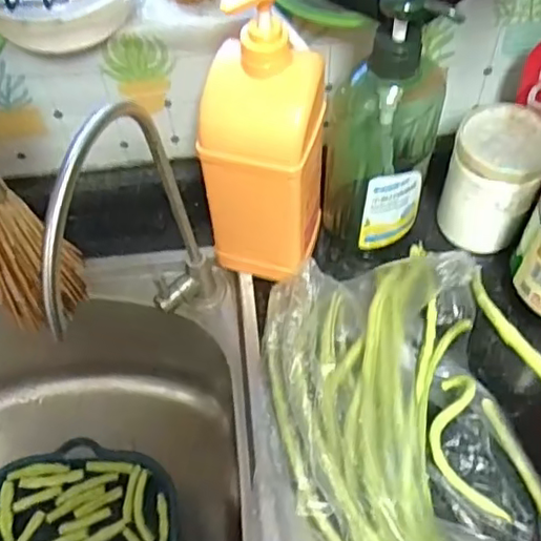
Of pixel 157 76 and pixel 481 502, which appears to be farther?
pixel 157 76

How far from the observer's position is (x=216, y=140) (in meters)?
0.500

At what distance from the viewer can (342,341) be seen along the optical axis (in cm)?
58.3

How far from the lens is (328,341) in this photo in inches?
22.27

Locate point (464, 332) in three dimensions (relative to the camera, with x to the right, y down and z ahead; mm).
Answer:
(174, 55, 583)

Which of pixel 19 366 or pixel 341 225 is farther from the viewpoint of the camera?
pixel 19 366

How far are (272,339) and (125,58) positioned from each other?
0.888 ft

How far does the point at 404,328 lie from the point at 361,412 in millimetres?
97

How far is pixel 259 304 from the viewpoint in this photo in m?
0.622

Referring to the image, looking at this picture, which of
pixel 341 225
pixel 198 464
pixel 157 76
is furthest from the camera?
pixel 198 464

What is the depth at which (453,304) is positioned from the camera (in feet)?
1.975

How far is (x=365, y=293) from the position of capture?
60.5 cm

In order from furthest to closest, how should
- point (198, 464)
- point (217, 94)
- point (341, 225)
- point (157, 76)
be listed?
point (198, 464) → point (341, 225) → point (157, 76) → point (217, 94)

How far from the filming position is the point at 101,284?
0.650 metres

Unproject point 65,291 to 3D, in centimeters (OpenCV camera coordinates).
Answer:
(-15.3, 1.6, 48.5)

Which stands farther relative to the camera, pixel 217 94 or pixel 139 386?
pixel 139 386

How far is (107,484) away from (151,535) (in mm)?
69

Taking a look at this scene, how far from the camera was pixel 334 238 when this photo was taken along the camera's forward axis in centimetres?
64.0

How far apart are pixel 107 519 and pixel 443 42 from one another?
549 millimetres

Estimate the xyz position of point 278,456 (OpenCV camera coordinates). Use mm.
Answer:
(7, 147, 517)

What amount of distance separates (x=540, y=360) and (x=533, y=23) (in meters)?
0.305

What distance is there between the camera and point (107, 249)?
0.689m

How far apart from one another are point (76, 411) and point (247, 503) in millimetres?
323
